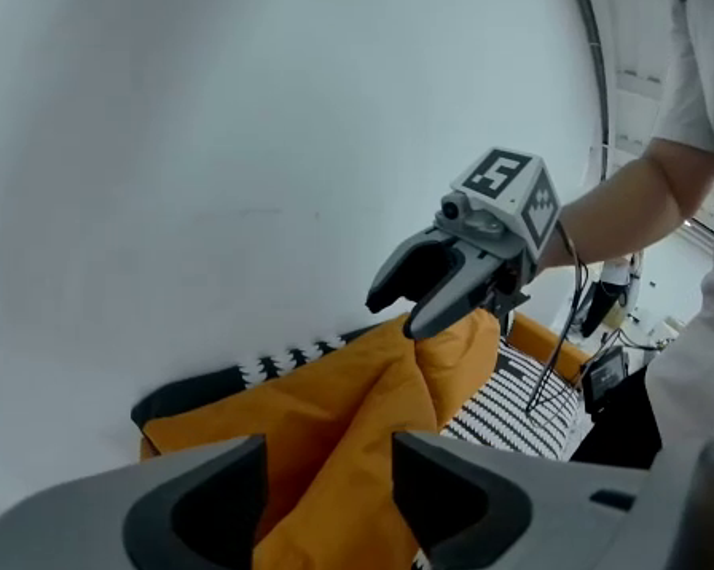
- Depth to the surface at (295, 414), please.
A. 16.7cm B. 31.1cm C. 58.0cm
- B
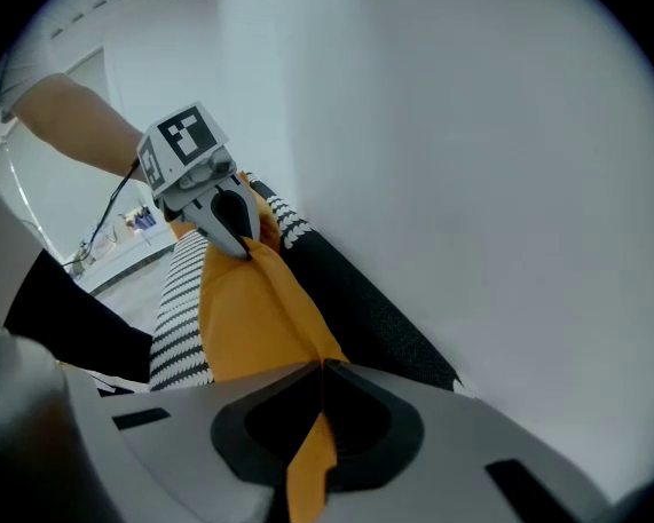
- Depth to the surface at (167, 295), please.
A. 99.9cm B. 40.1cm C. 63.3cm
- C
